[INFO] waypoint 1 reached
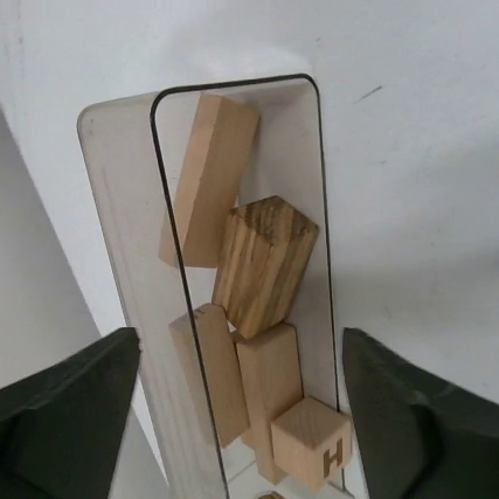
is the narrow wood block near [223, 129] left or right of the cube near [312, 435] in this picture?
Left
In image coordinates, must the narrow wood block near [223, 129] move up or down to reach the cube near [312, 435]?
Down
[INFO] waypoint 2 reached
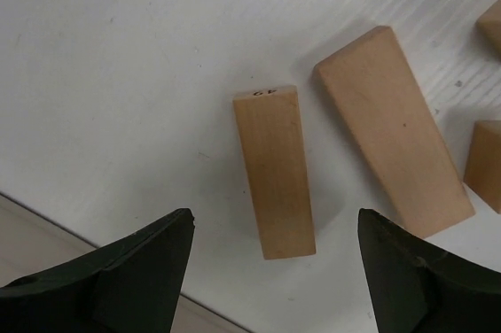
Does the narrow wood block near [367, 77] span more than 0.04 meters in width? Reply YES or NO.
NO
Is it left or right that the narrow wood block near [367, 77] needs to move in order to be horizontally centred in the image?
Left
